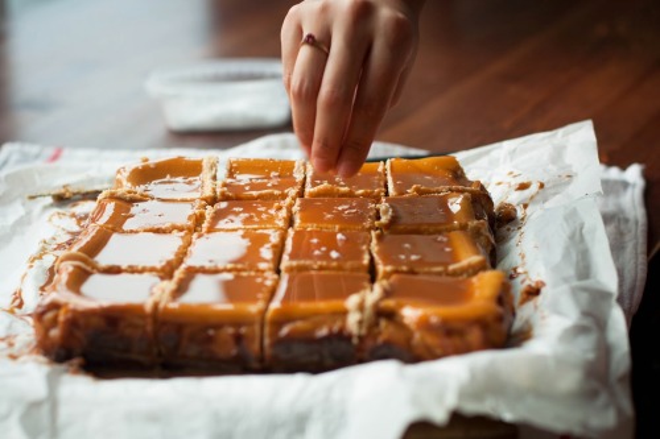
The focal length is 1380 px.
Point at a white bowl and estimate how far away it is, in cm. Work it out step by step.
Position in the image: (222, 95)
Edges: (149, 94), (285, 94)
Apparent span = 285 - 149 = 136 px
Physical span: about 8.9 cm
Distance = focal length * physical span / apparent span = 1380 * 8.9 / 136 = 90.3 cm
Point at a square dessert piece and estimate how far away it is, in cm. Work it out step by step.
Position in the image: (438, 317)
Edges: (370, 327), (510, 303)
Apparent span = sqrt((510 - 370)^2 + (327 - 303)^2) = 142 px
Physical span: about 6.0 cm
Distance = focal length * physical span / apparent span = 1380 * 6.0 / 142 = 58.3 cm
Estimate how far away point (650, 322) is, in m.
0.660
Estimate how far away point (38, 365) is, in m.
0.587
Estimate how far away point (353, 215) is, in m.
0.660
